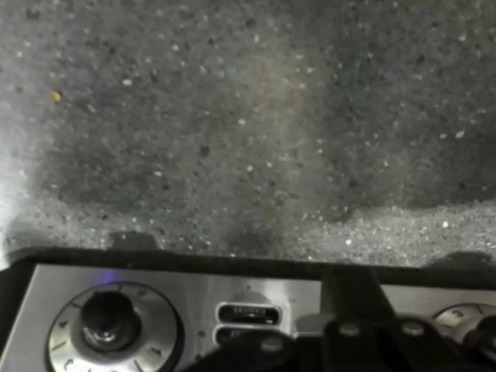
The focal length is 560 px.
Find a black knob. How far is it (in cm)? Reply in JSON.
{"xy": [110, 326], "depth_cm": 19.2}
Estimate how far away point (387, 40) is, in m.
0.164
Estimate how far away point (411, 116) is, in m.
0.184
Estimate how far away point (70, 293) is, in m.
0.221
